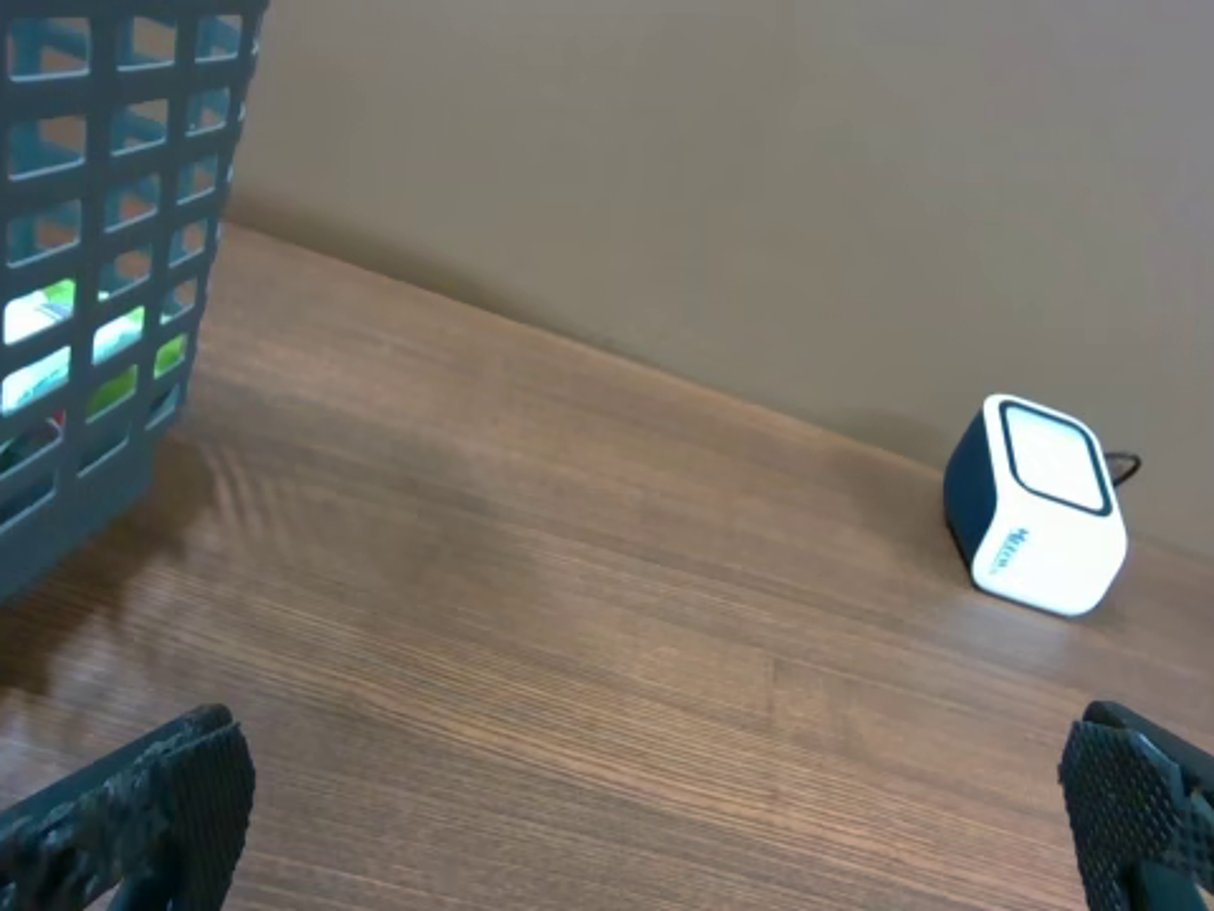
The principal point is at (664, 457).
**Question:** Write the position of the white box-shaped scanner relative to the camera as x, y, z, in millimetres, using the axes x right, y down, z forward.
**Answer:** [219, 20, 492]

